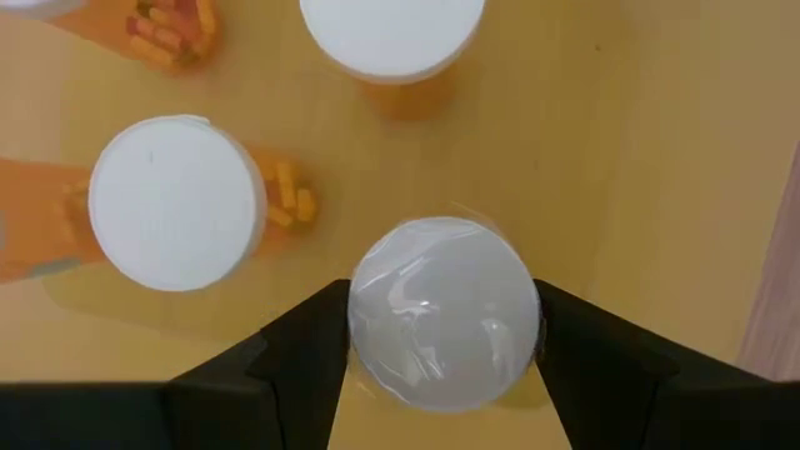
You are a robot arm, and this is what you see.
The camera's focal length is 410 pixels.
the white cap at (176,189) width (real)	4.4 cm
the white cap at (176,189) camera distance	10.0 cm
